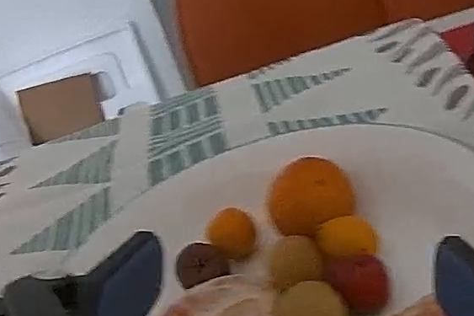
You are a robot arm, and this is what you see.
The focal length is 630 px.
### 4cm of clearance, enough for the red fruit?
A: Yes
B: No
A

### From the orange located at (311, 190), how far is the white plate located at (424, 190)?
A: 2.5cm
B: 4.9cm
B

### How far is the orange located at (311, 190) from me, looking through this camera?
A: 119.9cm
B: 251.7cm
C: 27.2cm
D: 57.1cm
C

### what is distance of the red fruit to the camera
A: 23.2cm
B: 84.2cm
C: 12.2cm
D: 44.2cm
A

